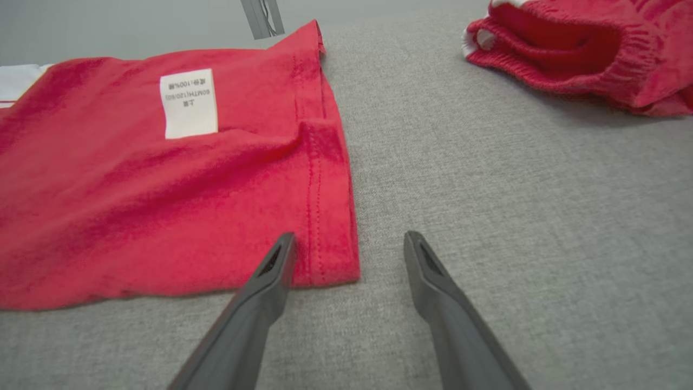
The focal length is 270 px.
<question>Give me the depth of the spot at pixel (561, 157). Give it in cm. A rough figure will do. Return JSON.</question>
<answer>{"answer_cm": 13}</answer>
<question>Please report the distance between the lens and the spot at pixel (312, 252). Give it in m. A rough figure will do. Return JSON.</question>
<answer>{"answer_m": 0.11}</answer>
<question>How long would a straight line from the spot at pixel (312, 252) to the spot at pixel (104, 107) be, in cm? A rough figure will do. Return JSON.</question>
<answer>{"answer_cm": 20}</answer>
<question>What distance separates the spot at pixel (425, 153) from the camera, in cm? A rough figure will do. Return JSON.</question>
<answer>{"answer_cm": 14}</answer>
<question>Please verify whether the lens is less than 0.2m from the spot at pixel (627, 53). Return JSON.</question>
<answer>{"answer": true}</answer>
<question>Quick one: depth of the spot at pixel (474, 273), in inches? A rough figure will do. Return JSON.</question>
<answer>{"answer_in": 4}</answer>
